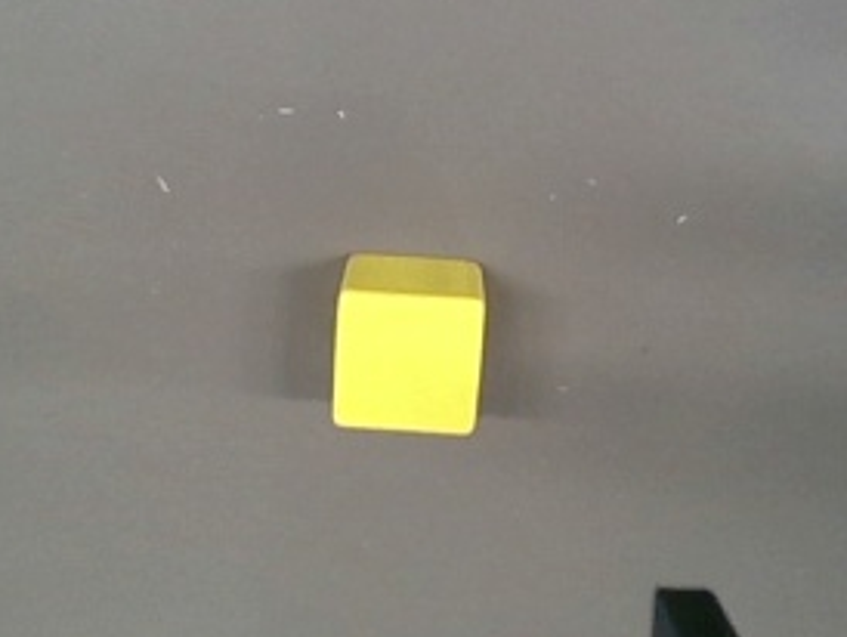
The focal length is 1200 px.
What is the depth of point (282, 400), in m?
0.46
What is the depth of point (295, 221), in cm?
44.9
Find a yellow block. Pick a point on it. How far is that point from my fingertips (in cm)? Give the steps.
Where the fingertips would meet: pixel (312, 616), depth: about 16.4 cm
Yellow block: pixel (406, 313), depth: about 40.6 cm
Forward = object depth - fingertip depth = 40.6 - 16.4 = 24.2 cm
Right of the fingertips: about 1.6 cm
Down from the fingertips: about -1.5 cm
Distance = sqrt(forward^2 + right^2 + down^2) = sqrt(24.2^2 + 1.6^2 + (-1.5)^2) = 24.3 cm
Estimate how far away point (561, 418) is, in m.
0.46
